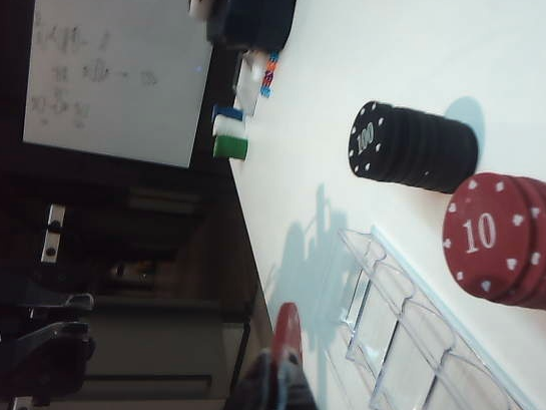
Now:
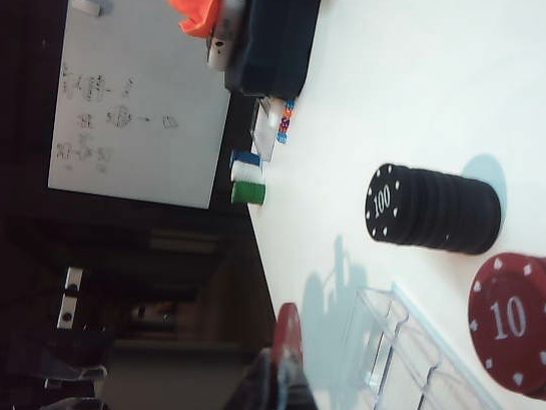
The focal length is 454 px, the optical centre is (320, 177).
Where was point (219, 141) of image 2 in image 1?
[200, 100]
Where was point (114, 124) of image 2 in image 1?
[91, 79]
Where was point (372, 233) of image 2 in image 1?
[354, 169]
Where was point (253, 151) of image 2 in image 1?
[236, 106]
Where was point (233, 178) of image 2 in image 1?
[215, 133]
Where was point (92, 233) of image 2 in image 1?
[69, 190]
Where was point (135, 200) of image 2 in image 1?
[114, 158]
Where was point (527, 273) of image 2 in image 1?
[499, 189]
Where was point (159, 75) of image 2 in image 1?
[137, 28]
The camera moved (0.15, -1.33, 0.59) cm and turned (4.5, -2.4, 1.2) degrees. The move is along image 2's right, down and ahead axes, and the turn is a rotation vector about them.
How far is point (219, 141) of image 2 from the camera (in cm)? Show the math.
Same point in image 1: (200, 100)
Lens distortion: small
Corrected for the turn = (200, 100) rotated by (-4.5, 2.4, -1.2) degrees = (220, 139)
Shift in y = 139 − 141 = -2 px, too small to triangulate
Depth by eye ≈ 248.0 cm
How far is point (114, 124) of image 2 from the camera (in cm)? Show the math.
Same point in image 1: (91, 79)
Lens distortion: small
Corrected for the turn = (91, 79) rotated by (-4.5, 2.4, -1.2) degrees = (116, 122)
Shift in x = 116 − 114 = 2 px, too small to triangulate
Depth by eye ≈ 237.8 cm
